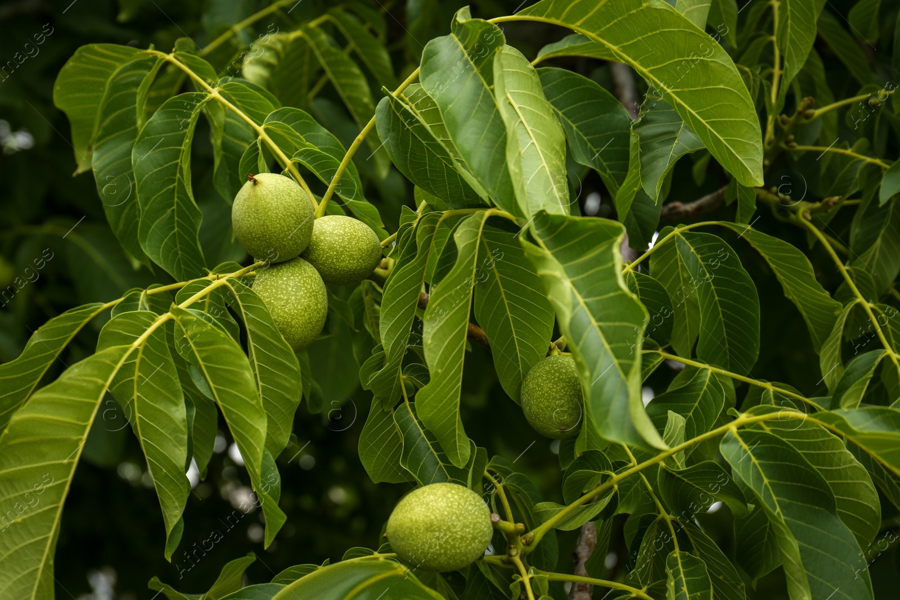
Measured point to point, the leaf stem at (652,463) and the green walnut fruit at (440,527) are 9.8 centimeters apart.
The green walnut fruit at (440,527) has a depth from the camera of 44.7 centimeters.
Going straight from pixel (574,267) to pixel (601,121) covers 16.4 centimeters.
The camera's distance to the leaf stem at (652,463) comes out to 45.6 centimeters.
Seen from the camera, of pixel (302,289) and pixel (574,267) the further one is pixel (302,289).
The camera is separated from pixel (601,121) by 52.8 centimeters.
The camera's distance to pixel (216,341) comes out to 44.8 centimeters.
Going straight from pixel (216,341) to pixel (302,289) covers 6.4 centimeters.
